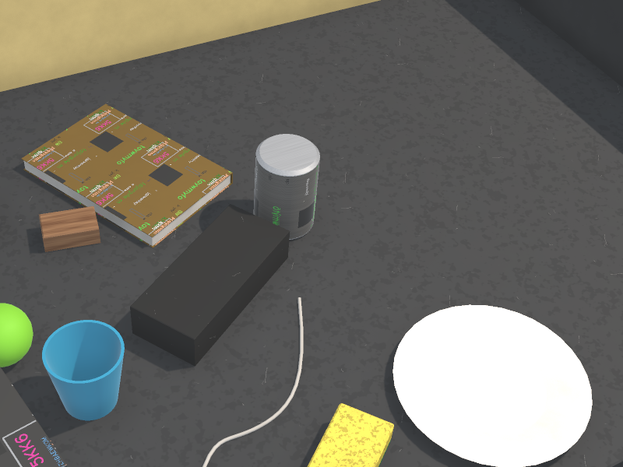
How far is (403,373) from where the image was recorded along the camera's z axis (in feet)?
3.298

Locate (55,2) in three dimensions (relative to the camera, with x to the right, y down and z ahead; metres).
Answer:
(-0.340, -0.307, 1.272)

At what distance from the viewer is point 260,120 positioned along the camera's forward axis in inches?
51.73

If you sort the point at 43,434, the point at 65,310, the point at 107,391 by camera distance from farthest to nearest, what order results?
1. the point at 65,310
2. the point at 107,391
3. the point at 43,434

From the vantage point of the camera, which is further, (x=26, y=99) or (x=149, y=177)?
(x=26, y=99)

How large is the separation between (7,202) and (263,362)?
392 millimetres

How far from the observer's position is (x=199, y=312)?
3.289ft

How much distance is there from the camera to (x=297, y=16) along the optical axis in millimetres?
1495

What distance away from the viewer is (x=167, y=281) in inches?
40.56

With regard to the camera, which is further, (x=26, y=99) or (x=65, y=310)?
(x=26, y=99)

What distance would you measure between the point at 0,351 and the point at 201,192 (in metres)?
0.327

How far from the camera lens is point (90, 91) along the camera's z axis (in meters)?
1.333

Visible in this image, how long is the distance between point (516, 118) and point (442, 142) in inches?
5.07

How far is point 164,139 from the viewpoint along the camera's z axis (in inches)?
48.86

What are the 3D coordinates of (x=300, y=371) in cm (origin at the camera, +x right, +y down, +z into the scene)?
(-1.1, 14.6, 101.1)

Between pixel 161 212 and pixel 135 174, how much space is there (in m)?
0.076

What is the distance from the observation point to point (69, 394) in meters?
0.911
